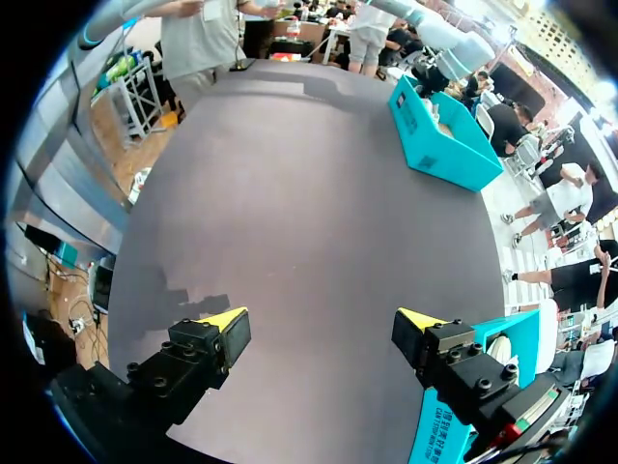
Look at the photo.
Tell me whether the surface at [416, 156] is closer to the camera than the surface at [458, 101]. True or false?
true

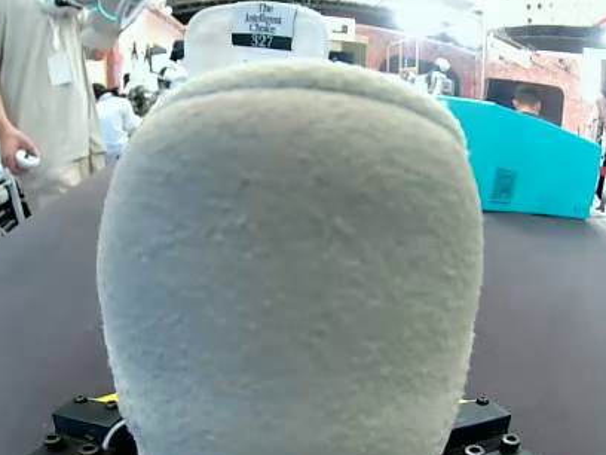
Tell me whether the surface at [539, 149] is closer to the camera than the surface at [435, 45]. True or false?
true

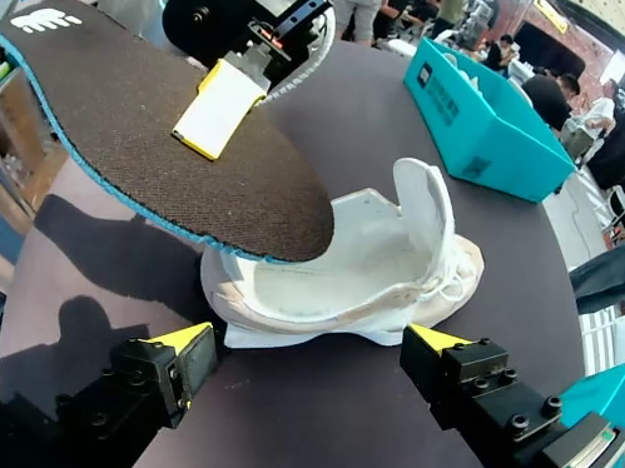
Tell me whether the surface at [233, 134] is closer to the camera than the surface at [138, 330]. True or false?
true

